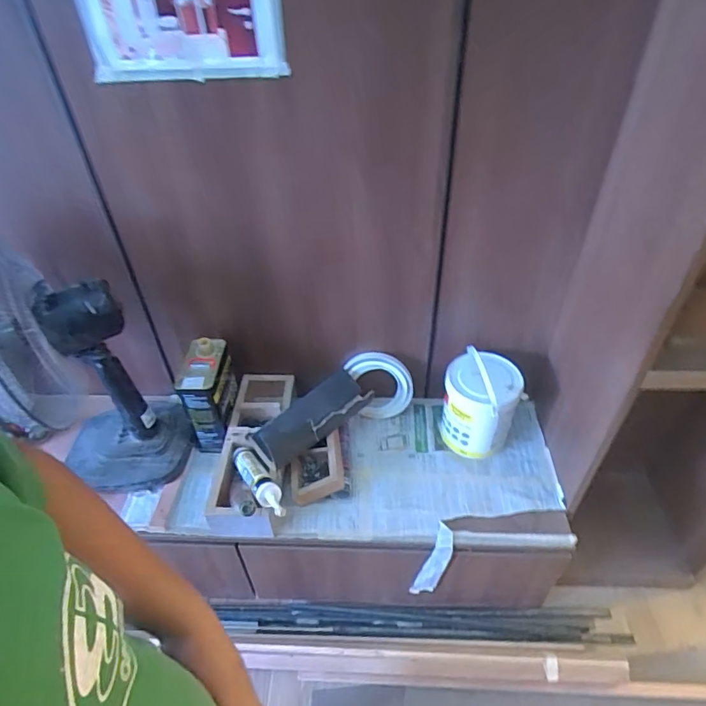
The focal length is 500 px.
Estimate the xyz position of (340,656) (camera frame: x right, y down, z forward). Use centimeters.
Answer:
(-3.0, 73.8, 120.6)

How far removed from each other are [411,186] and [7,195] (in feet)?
3.059

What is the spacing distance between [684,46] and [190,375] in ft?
3.634

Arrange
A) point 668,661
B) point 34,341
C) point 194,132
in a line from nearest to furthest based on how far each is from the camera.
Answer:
point 34,341
point 194,132
point 668,661

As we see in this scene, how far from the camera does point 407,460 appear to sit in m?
1.227

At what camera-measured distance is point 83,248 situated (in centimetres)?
118.2

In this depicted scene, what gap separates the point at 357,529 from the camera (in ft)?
3.605

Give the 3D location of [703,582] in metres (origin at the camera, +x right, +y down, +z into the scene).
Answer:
(0.943, 0.617, 1.336)

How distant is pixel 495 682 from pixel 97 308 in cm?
121.4

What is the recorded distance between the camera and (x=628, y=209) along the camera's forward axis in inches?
34.62

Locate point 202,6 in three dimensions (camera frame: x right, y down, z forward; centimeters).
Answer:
(-25.3, -58.1, 83.2)

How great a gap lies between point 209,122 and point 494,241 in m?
0.688

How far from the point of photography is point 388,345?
1.455 metres

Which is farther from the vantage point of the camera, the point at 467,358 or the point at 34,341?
the point at 467,358

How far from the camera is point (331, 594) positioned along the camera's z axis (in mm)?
1325

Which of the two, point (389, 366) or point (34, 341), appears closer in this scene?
point (34, 341)

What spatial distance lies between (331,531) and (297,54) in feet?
3.110

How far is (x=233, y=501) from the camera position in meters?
1.053

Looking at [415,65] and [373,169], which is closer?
[415,65]

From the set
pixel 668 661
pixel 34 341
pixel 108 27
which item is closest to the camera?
pixel 108 27

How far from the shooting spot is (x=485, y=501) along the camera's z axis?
1.122 metres

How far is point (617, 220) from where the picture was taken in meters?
0.917

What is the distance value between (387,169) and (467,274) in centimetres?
33.1
